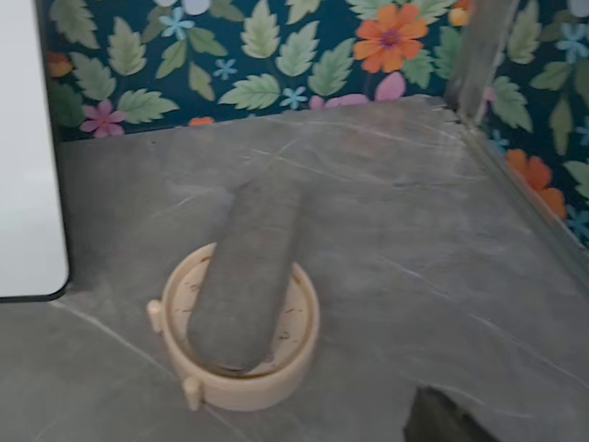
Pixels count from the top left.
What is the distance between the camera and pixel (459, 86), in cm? 68.7
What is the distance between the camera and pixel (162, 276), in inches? 18.2
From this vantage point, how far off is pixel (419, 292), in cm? 48.7
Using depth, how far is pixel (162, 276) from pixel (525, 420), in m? 0.290
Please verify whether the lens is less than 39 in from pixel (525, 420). yep
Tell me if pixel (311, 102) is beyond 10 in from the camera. yep
